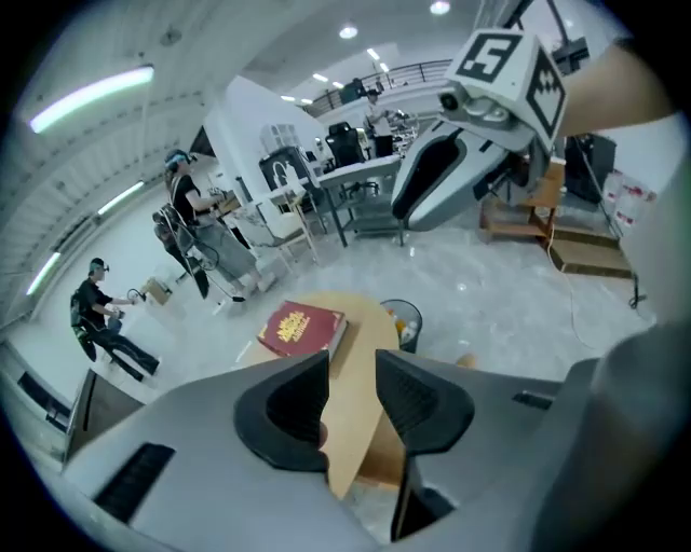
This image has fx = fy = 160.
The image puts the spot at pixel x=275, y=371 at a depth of seven centimetres.
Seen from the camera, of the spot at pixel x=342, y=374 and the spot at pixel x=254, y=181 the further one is the spot at pixel x=254, y=181.
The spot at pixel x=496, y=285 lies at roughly eighty-seven centimetres from the camera.
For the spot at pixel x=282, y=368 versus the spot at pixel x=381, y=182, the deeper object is the spot at pixel x=381, y=182.
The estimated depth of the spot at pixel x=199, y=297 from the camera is two hundred thirteen centimetres.
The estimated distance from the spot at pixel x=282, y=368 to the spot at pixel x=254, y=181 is two hundred seventy-nine centimetres.
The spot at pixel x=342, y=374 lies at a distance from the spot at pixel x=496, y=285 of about one hundred thirteen centimetres.
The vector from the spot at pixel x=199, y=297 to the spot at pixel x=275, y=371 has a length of three hundred twenty-three centimetres.
